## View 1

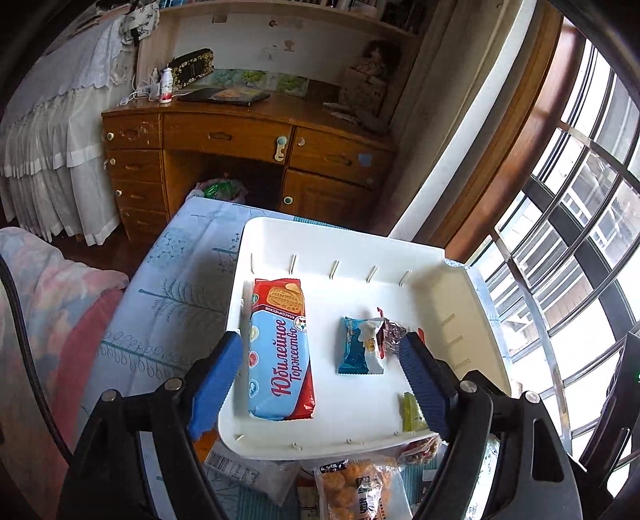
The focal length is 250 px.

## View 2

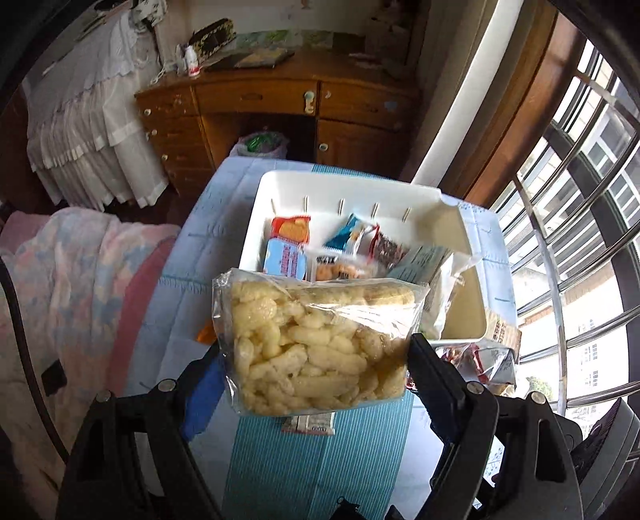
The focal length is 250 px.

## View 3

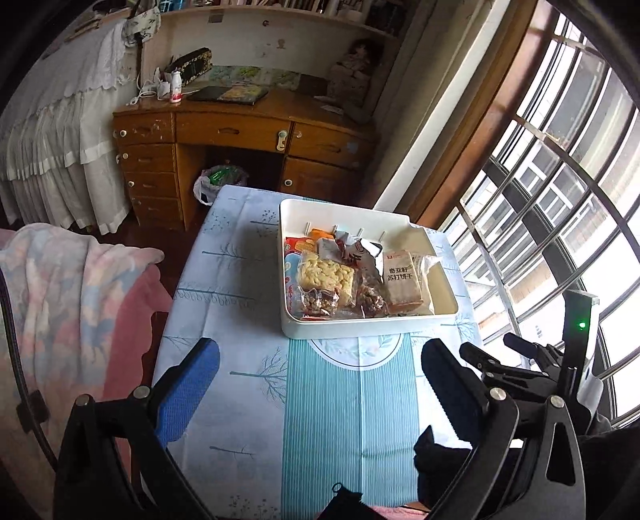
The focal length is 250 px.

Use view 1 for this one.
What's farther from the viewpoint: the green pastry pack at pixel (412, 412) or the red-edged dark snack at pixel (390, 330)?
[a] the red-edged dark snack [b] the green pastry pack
[a] the red-edged dark snack
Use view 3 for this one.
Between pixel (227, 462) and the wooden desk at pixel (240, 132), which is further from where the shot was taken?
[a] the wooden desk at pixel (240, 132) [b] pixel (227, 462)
[a] the wooden desk at pixel (240, 132)
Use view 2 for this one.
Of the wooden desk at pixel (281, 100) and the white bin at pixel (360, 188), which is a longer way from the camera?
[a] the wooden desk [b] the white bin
[a] the wooden desk
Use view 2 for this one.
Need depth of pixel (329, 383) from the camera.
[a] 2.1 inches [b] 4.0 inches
[b] 4.0 inches
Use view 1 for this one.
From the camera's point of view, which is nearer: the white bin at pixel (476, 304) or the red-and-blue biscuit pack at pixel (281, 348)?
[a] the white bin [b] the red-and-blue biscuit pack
[b] the red-and-blue biscuit pack
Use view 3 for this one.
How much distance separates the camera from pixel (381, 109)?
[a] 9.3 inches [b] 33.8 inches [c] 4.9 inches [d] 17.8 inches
[b] 33.8 inches
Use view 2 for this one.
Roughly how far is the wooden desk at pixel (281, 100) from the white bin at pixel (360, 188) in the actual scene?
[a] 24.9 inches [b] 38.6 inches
[a] 24.9 inches
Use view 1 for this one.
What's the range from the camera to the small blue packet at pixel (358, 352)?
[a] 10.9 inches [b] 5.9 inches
[a] 10.9 inches
